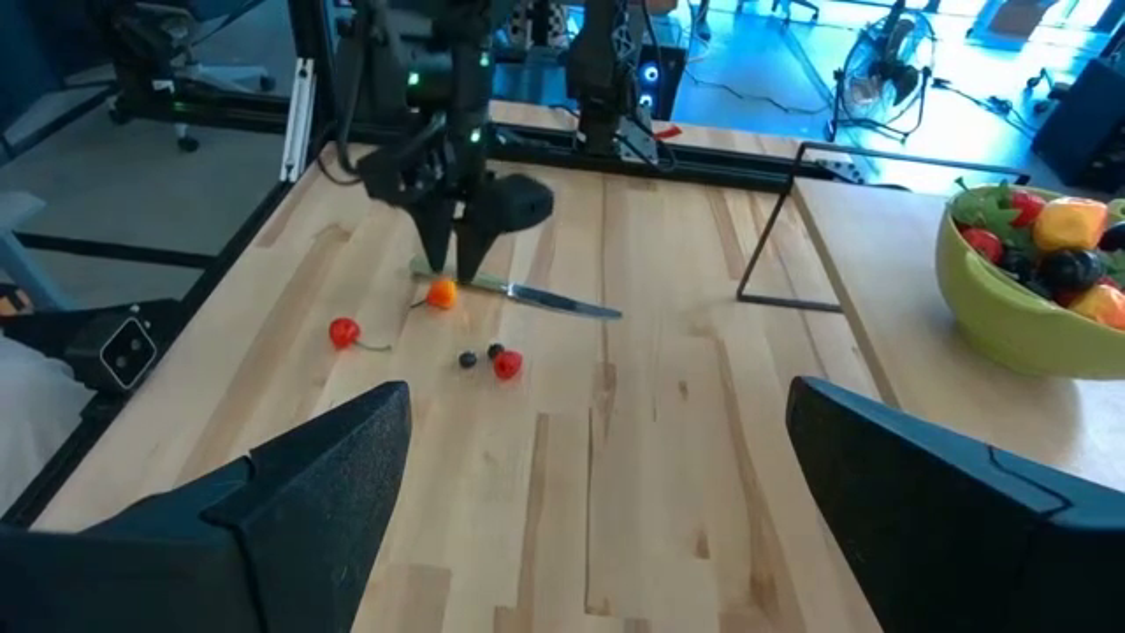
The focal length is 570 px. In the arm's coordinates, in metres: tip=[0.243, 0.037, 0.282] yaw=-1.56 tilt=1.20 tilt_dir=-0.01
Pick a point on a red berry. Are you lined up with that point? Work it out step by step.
Red berry: at (510, 359)
Where the gripper would land if lowered vertically: below the picture
Error right in the picture ≈ -0.038 m
Error up in the picture ≈ 0.273 m
Picture right, in the arm's axes = (cos(yaw), sin(yaw)) = (cos(-1.56), sin(-1.56)) = (0.011, -1.000)
Picture up, in the arm's axes = (-sin(yaw), cos(yaw)) = (1.000, 0.011)
Move = error right × picture right + error up × picture up = -0.038 × (0.011, -1.000) + 0.273 × (1.000, 0.011) = (0.273, 0.041) m
Target = tip + move = (0.243, 0.037) + (0.273, 0.041) = (0.516, 0.078) m
Distance to move = √(0.273² + 0.041²) = 0.276 m
Lined up (within 0.02 m)? 0.276 ≥ 0.02, so no
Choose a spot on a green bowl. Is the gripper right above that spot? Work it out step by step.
Green bowl: at (1041, 340)
Where the gripper would land if lowered vertically: below the picture
Error right in the picture ≈ 0.252 m
Error up in the picture ≈ 0.146 m
Picture right, in the arm's axes = (cos(yaw), sin(yaw)) = (cos(-1.56), sin(-1.56)) = (0.011, -1.000)
Picture up, in the arm's axes = (-sin(yaw), cos(yaw)) = (1.000, 0.011)
Move = error right × picture right + error up × picture up = 0.252 × (0.011, -1.000) + 0.146 × (1.000, 0.011) = (0.149, -0.250) m
Target = tip + move = (0.243, 0.037) + (0.149, -0.250) = (0.392, -0.213) m
Distance to move = √(0.149² + (-0.250)²) = 0.291 m
Lined up (within 0.02 m)? 0.291 ≥ 0.02, so no
